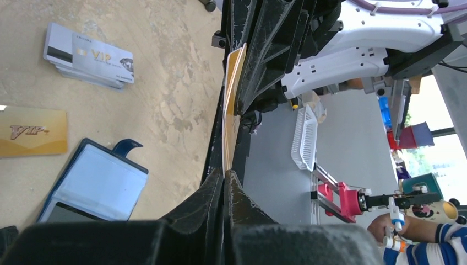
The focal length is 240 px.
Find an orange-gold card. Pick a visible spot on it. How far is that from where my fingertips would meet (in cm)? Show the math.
Where the fingertips would meet: pixel (224, 173), depth ≈ 14.8 cm
Orange-gold card: pixel (33, 127), depth ≈ 26.3 cm
Ahead = object depth − fingertip depth = 26.3 − 14.8 = 11.5 cm
Right of the fingertips ≈ -22.2 cm
Down from the fingertips ≈ -3.3 cm
Straight-line distance = √(ahead² + right² + down²) = √(11.5² + (-22.2)² + (-3.3)²) = 25.2 cm
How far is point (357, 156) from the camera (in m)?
2.465
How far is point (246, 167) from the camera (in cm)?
58.4
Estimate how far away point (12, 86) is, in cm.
26.6
